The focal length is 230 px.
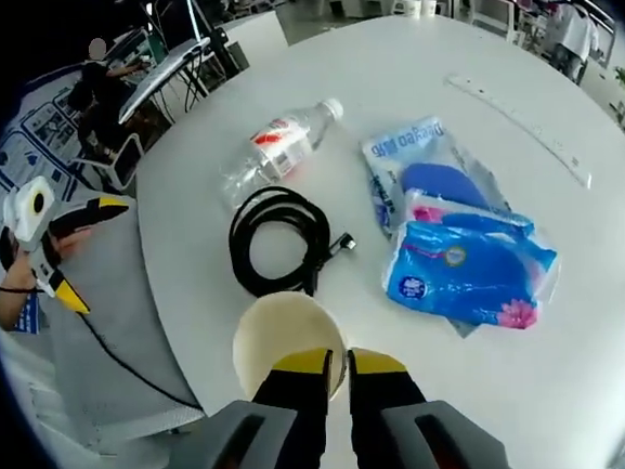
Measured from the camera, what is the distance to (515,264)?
0.122 metres

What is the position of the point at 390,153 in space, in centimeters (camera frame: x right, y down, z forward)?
(8.2, -8.9, 22.6)

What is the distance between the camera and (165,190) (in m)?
0.346

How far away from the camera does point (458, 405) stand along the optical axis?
0.402 feet

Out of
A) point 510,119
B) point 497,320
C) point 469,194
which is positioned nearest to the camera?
point 497,320

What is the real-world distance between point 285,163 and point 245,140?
0.133 metres

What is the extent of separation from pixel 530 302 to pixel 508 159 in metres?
0.187

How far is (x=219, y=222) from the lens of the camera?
0.880 feet

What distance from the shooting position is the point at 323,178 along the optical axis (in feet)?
0.819

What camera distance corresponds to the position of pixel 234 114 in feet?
1.228

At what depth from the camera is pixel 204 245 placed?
26.2 centimetres

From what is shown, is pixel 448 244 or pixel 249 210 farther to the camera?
pixel 249 210

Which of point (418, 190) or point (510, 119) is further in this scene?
point (510, 119)

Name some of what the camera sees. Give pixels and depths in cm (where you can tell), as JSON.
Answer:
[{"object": "thin white strip", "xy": [519, 119]}, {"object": "grey-clothed lap", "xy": [118, 308]}, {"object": "white round table", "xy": [586, 342]}, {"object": "cream paper cup", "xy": [286, 346], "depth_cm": 11.8}, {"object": "cable", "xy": [281, 243]}, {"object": "clear plastic bottle", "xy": [280, 158]}]

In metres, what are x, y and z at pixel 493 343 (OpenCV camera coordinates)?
(0.155, 0.094, 0.135)

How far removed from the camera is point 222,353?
0.201m

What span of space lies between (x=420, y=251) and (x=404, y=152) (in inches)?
4.96

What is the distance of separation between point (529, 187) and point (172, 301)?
0.462 meters
